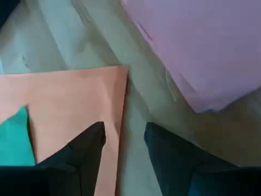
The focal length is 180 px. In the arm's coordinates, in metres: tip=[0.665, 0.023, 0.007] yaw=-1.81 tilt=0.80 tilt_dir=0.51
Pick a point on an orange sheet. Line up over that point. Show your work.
Orange sheet: pixel (44, 117)
Where the gripper would land: (134, 130)
Offset right in the picture ≈ -0.091 m
Offset up in the picture ≈ 0.013 m
Picture right, in the arm's axes = (cos(yaw), sin(yaw)) = (cos(-1.81), sin(-1.81)) = (-0.237, -0.972)
Picture up, in the arm's axes = (-sin(yaw), cos(yaw)) = (0.972, -0.237)
Move = offset right · picture right + offset up · picture up = -0.091 · (-0.237, -0.972) + 0.013 · (0.972, -0.237) = (0.034, 0.085) m
Target = tip + move = (0.665, 0.023) + (0.034, 0.085) = (0.699, 0.108) m
Distance to move = √(0.034² + 0.085²) = 0.092 m
Lined up before the move (within 0.02 m)? 0.092 ≥ 0.02, so no
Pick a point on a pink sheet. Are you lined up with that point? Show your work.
Pink sheet: pixel (207, 44)
Where the gripper would land: (134, 130)
Offset right in the picture ≈ 0.048 m
Offset up in the picture ≈ 0.048 m
Picture right, in the arm's axes = (cos(yaw), sin(yaw)) = (cos(-1.81), sin(-1.81)) = (-0.237, -0.972)
Picture up, in the arm's axes = (-sin(yaw), cos(yaw)) = (0.972, -0.237)
Move = offset right · picture right + offset up · picture up = 0.048 · (-0.237, -0.972) + 0.048 · (0.972, -0.237) = (0.035, -0.058) m
Target = tip + move = (0.665, 0.023) + (0.035, -0.058) = (0.700, -0.035) m
Distance to move = √(0.035² + (-0.058)²) = 0.068 m
Lined up (within 0.02 m)? 0.068 ≥ 0.02, so no
